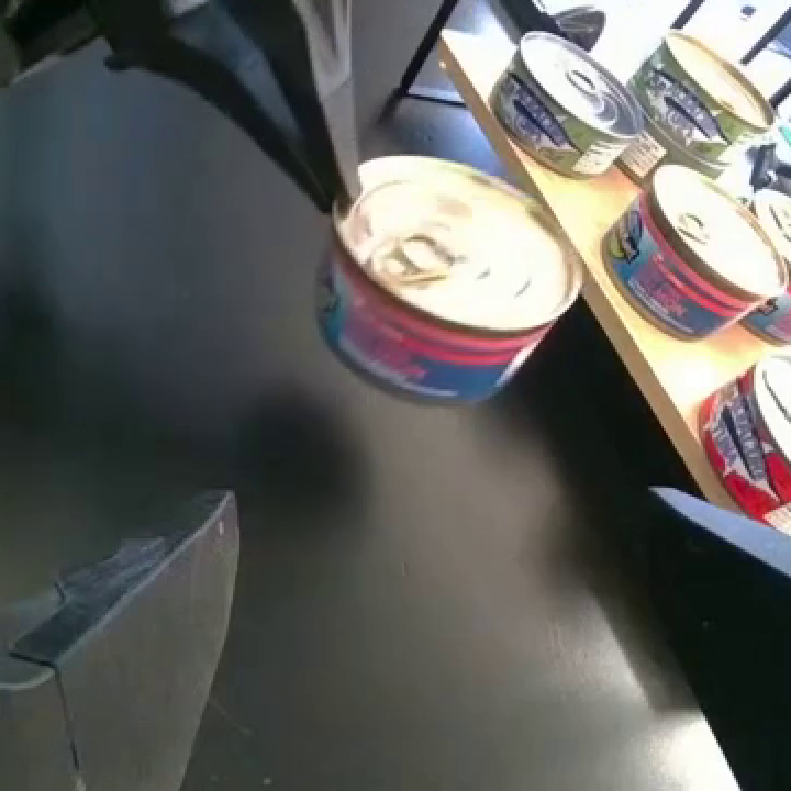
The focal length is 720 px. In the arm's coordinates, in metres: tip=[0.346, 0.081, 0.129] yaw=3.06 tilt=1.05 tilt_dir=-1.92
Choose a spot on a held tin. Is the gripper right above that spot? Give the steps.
Held tin: pixel (447, 277)
Going straight down, the gripper lands at: (219, 711)
Error right in the picture ≈ 0.035 m
Error up in the picture ≈ 0.113 m
Picture right, in the arm's axes = (cos(yaw), sin(yaw)) = (cos(3.06), sin(3.06)) = (-0.997, 0.082)
Picture up, in the arm's axes = (-sin(yaw), cos(yaw)) = (-0.082, -0.997)
Move = error right · picture right + error up · picture up = 0.035 · (-0.997, 0.082) + 0.113 · (-0.082, -0.997) = (-0.044, -0.110) m
Goal = tip + move = (0.346, 0.081) + (-0.044, -0.110) = (0.302, -0.029) m
Length of the move = √((-0.044)² + (-0.110)²) = 0.118 m
Lined up (within 0.02 m)? 0.118 ≥ 0.02, so no
